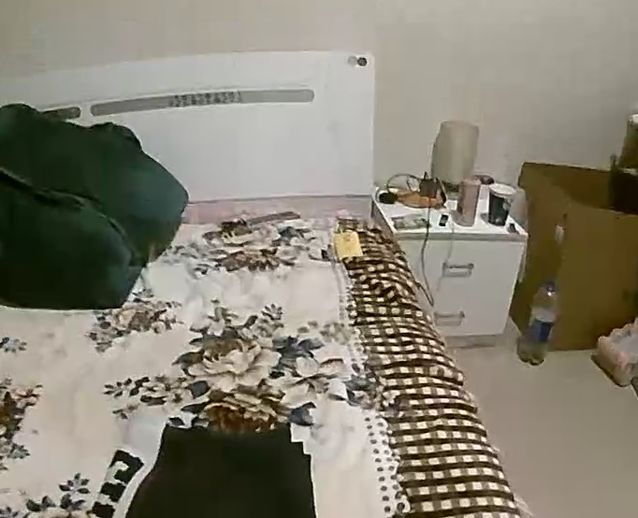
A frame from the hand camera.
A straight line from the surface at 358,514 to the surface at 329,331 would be 48.1 centimeters long.
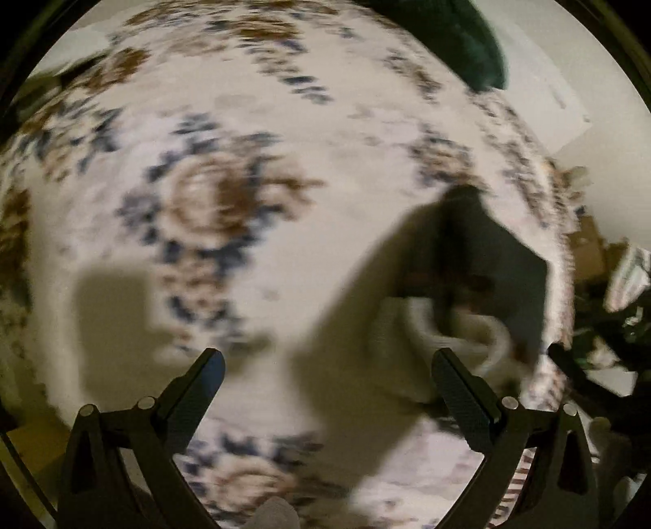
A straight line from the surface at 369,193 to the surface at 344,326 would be 16.1 centimeters long.
